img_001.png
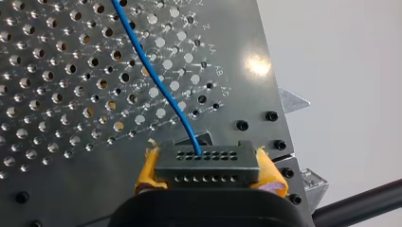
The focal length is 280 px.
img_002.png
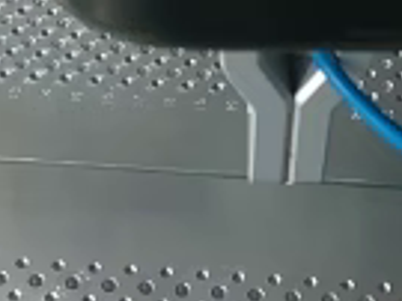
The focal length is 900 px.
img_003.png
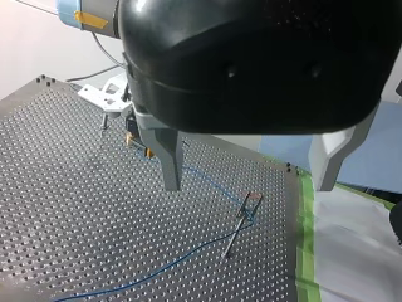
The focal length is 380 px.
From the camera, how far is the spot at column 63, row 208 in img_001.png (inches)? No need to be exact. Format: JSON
{"estimate_in": 10}
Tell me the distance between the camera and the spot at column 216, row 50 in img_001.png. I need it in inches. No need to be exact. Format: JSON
{"estimate_in": 10}
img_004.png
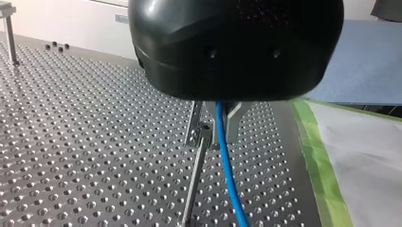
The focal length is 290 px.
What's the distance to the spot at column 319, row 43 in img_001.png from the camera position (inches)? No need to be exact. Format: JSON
{"estimate_in": 11}
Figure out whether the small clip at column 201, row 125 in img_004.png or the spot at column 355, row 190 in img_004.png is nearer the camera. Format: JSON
{"estimate": "small clip at column 201, row 125 in img_004.png"}
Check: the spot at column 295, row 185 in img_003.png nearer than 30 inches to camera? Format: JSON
{"estimate": false}
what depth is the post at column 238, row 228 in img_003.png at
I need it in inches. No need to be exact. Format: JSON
{"estimate_in": 29}
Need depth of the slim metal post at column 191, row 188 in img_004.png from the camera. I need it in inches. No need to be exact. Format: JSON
{"estimate_in": 11}
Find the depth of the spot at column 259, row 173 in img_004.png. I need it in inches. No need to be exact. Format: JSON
{"estimate_in": 16}
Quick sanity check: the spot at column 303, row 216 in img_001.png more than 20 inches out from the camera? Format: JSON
{"estimate": false}
